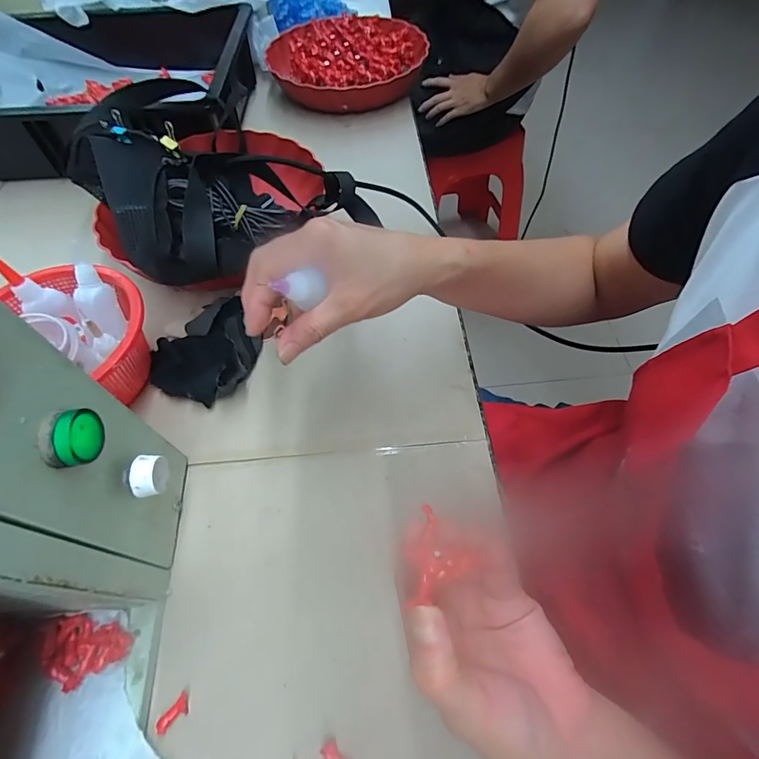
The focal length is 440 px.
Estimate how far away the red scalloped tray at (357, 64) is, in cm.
68.3
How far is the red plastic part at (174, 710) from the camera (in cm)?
26.7
